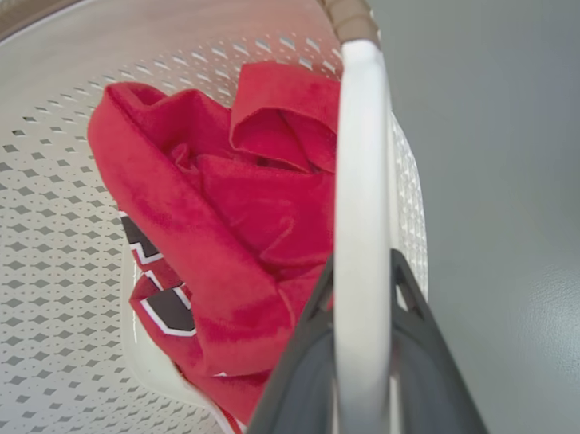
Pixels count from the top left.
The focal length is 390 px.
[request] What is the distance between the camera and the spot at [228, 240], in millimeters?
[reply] about 167 mm
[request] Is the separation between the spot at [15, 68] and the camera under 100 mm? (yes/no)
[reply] no
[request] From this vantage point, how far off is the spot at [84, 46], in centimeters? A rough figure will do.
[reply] about 18 cm
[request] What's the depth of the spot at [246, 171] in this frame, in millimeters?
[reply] about 177 mm
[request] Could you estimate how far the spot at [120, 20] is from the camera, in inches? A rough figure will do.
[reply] about 7 in
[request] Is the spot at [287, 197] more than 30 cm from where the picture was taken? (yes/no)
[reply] no
